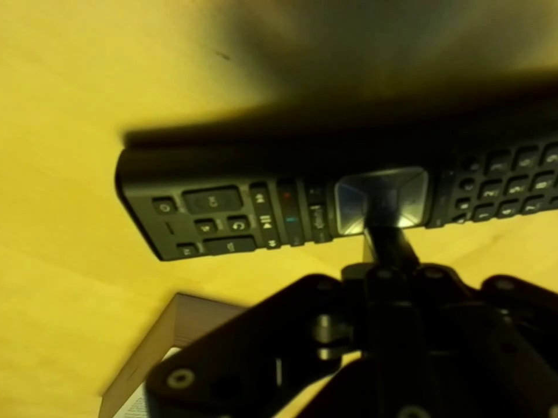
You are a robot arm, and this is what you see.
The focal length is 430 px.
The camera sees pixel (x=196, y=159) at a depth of 148 millimetres.
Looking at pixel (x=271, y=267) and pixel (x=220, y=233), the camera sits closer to pixel (x=220, y=233).
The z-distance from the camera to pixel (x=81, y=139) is 162 millimetres.
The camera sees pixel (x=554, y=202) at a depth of 159 millimetres.
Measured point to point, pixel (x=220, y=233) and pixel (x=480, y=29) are 114 millimetres apart.
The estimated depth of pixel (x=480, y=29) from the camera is 134 millimetres.
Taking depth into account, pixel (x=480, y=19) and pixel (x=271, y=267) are 148 millimetres apart.
